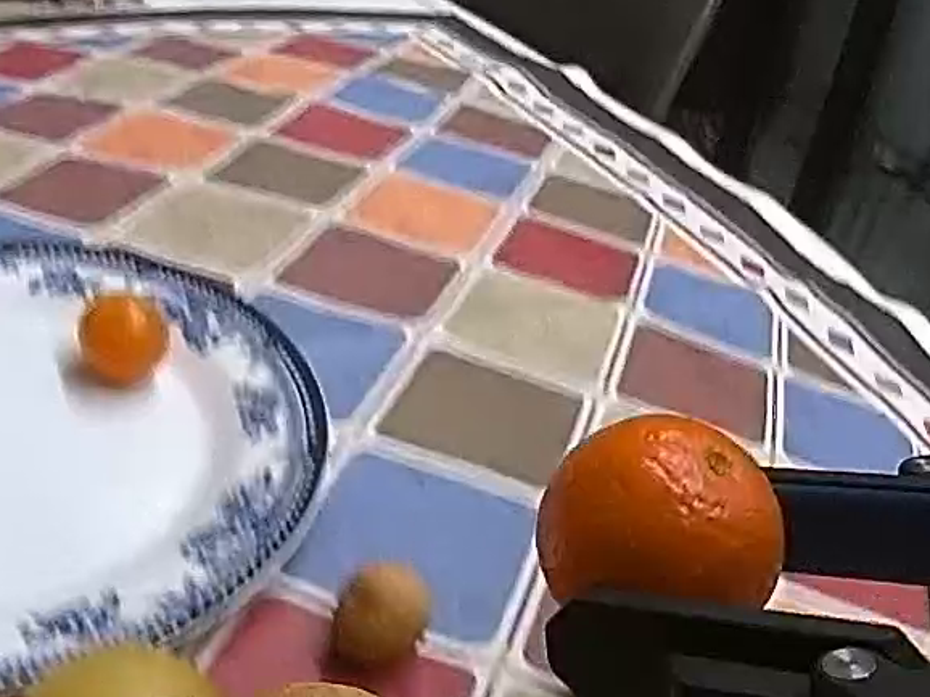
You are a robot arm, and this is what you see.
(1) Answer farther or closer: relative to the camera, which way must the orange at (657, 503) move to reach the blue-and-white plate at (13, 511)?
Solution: farther
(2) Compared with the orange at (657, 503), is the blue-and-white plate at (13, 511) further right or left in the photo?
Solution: left
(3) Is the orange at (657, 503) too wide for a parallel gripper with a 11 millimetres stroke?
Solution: yes
